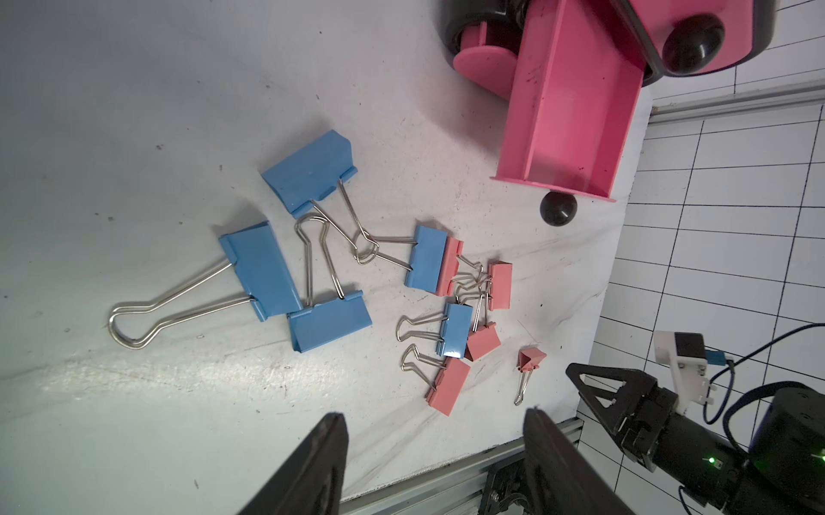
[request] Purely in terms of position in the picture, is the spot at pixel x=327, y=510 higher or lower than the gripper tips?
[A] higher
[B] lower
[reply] B
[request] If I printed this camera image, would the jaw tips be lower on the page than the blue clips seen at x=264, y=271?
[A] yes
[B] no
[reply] A
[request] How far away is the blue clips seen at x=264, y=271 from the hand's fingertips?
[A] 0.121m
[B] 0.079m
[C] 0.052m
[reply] A
